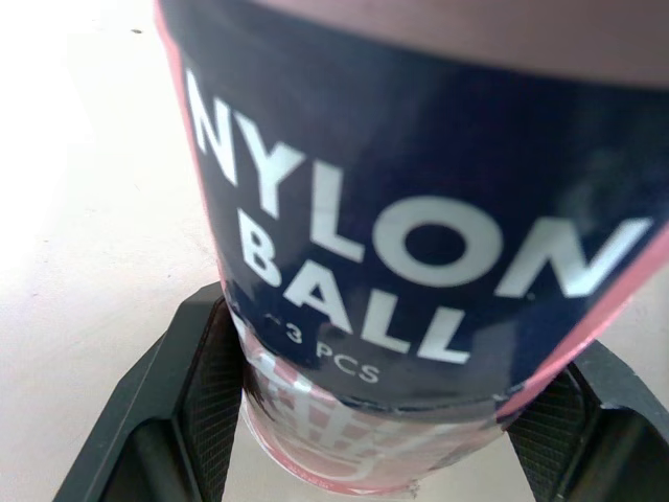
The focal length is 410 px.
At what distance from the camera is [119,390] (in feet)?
0.199

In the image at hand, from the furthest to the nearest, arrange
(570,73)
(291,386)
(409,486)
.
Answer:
(409,486)
(291,386)
(570,73)

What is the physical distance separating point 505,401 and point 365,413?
0.021 metres

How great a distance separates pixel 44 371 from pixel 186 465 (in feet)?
0.239

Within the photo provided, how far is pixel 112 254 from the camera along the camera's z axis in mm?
123

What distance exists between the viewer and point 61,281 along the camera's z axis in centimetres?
11.9

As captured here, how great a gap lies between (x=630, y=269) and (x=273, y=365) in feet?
0.165

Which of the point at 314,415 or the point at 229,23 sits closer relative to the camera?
the point at 229,23

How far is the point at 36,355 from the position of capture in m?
0.110

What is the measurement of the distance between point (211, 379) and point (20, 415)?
74 mm

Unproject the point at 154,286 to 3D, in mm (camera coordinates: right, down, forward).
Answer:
(-53, 11, 120)

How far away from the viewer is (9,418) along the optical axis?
103 mm

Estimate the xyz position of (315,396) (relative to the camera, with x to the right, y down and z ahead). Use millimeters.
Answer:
(-3, 22, 63)

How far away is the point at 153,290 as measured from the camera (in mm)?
119

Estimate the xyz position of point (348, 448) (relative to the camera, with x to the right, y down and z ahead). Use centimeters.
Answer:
(0.2, 3.4, 7.1)

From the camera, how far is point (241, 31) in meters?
0.037

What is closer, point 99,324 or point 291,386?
point 291,386

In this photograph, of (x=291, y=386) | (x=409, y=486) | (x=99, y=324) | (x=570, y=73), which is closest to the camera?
(x=570, y=73)

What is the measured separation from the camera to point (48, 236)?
125mm

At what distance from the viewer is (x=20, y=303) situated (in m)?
0.116

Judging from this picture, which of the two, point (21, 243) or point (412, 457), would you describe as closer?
point (412, 457)
